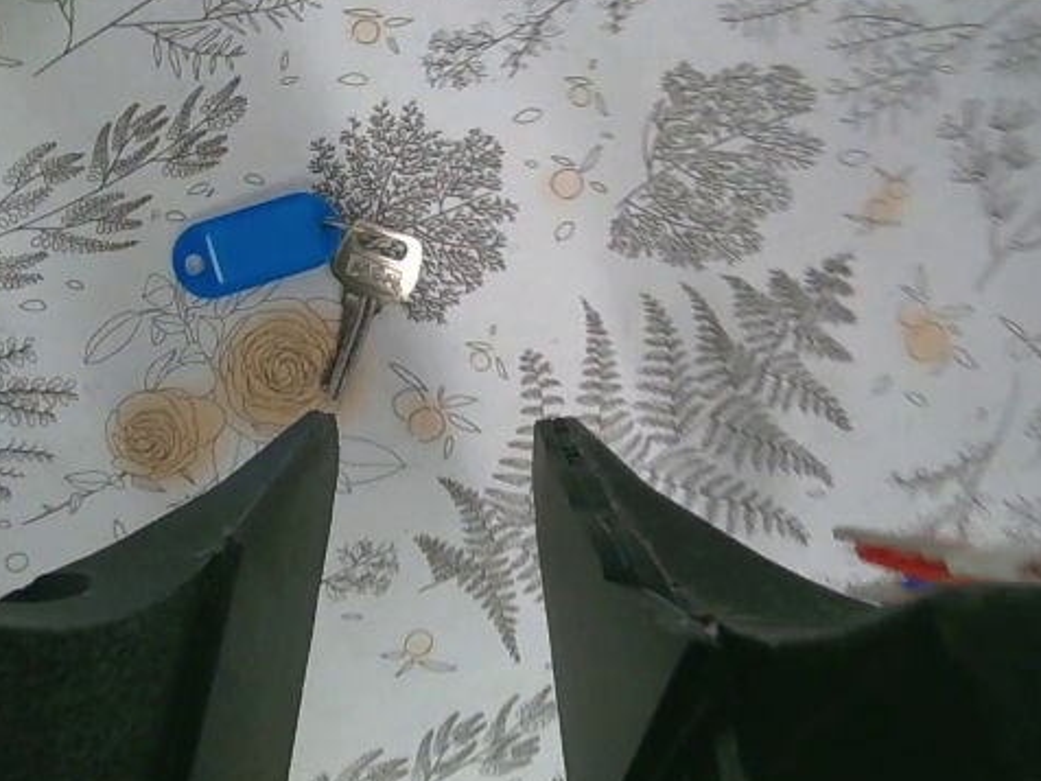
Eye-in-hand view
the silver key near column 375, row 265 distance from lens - 24 cm
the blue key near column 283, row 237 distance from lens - 24 cm
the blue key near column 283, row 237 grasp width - 2 cm
